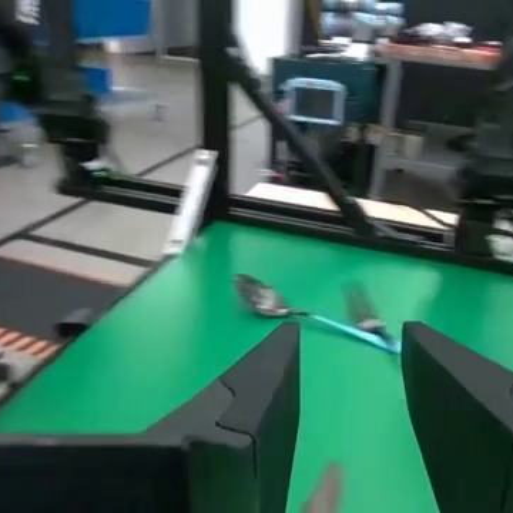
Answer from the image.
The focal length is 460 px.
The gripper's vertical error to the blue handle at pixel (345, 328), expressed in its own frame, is 17.0 cm down.
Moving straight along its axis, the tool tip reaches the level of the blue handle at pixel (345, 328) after 30.8 cm.
